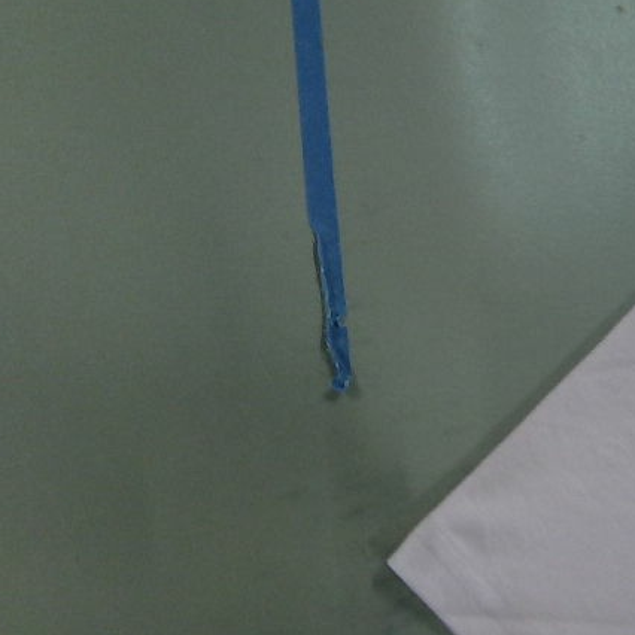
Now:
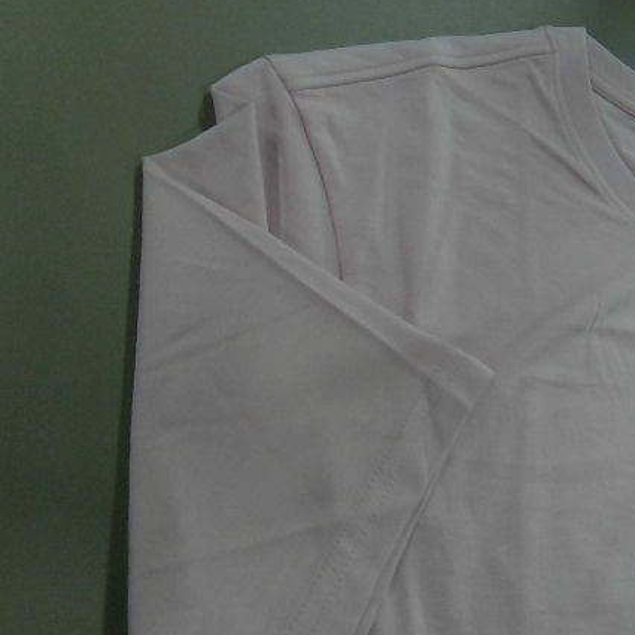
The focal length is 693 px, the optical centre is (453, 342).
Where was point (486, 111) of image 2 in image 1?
out of view
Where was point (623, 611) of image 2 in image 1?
out of view
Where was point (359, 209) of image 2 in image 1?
out of view
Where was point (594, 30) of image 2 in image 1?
out of view
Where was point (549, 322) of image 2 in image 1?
out of view
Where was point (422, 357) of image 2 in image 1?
out of view
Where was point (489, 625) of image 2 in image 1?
out of view
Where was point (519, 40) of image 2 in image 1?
out of view
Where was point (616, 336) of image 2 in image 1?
out of view
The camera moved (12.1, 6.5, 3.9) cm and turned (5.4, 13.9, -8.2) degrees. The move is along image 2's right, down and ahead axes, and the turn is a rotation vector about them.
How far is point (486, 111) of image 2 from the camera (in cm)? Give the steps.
Same point in image 1: out of view, so can't triangulate
Depth by eye ≈ 29.3 cm
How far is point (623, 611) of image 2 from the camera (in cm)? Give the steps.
Same point in image 1: out of view, so can't triangulate
Depth by eye ≈ 26.7 cm
